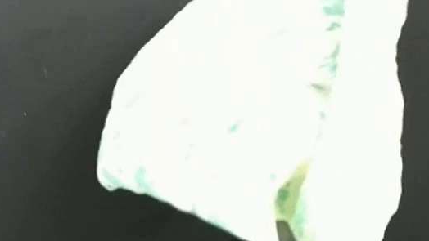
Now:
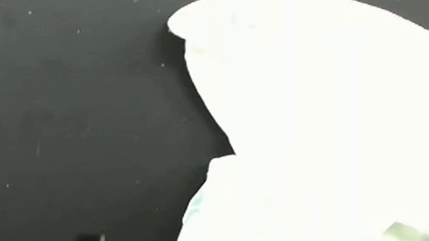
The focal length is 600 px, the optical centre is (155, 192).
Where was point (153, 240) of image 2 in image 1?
hidden
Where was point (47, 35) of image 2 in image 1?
out of view
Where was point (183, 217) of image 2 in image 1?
hidden
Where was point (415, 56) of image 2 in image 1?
out of view
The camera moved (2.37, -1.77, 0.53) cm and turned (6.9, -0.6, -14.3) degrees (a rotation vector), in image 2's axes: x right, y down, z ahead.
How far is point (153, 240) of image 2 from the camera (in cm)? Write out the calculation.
In image 1: hidden, so can't triangulate
Estimated depth ≈ 39.2 cm
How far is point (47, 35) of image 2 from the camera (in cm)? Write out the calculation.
In image 1: out of view, so can't triangulate
Estimated depth ≈ 34.9 cm
